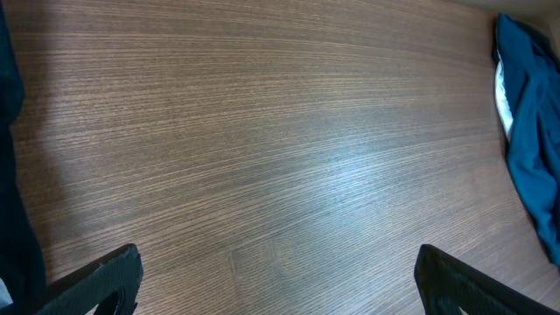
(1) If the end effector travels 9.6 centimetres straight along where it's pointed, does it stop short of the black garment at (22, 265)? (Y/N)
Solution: N.
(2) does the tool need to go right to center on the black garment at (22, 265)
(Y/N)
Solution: N.
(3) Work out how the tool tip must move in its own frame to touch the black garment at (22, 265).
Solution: 13.9 centimetres left, 4.7 centimetres down, 4.0 centimetres forward.
